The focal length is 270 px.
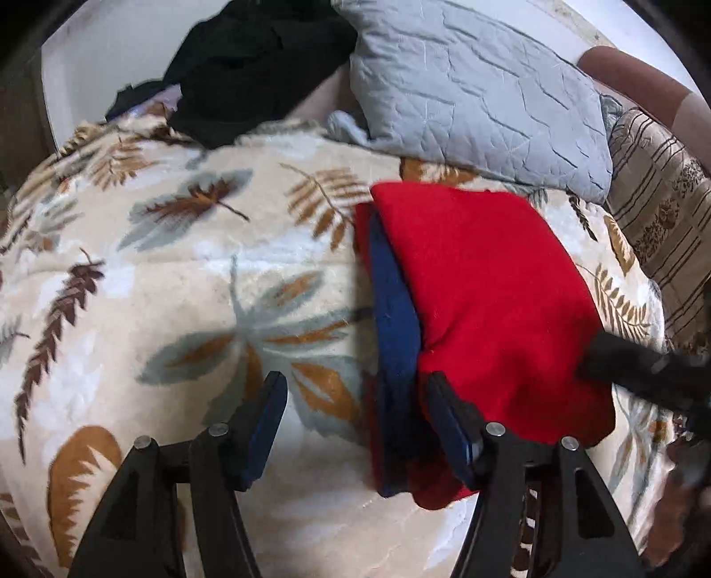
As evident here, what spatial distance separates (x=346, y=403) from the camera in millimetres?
158

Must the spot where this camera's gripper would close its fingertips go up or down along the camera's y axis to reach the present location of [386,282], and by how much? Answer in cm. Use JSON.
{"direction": "up", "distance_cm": 4.9}

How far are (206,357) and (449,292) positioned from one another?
15.7cm

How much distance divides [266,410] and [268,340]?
8.9 cm

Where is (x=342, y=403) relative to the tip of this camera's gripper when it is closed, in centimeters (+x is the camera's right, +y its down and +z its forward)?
(-0.7, 2.4, 2.7)

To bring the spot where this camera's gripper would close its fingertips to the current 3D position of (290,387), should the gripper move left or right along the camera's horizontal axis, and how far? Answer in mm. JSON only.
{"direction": "left", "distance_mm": 39}

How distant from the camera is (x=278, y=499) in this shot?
118 mm

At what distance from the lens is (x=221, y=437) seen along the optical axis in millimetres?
69

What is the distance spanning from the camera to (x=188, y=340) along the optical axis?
157 mm

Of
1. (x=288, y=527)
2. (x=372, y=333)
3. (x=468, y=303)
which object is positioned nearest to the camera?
(x=288, y=527)

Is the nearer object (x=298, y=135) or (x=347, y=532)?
(x=347, y=532)

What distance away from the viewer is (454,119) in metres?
0.27

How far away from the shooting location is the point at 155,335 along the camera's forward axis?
151mm

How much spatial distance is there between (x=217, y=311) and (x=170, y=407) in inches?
2.91

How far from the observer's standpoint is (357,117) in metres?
0.33

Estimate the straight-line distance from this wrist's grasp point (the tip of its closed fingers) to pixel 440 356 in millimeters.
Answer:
44

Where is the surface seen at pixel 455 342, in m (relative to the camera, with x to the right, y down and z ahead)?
(0.053, 0.019, 0.136)

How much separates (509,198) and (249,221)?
27.2cm

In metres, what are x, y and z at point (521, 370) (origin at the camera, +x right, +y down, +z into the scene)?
(0.097, 0.037, 0.133)

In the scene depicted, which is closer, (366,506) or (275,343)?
(366,506)

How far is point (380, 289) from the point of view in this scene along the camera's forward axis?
0.17 m

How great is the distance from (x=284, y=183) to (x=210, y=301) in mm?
161

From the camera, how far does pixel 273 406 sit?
0.10m

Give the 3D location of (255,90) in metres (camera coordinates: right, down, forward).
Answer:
(-0.153, -0.333, 0.305)

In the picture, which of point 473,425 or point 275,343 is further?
point 275,343

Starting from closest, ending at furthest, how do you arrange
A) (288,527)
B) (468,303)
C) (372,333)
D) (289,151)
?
1. (288,527)
2. (468,303)
3. (372,333)
4. (289,151)

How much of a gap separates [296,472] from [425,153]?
0.36 meters
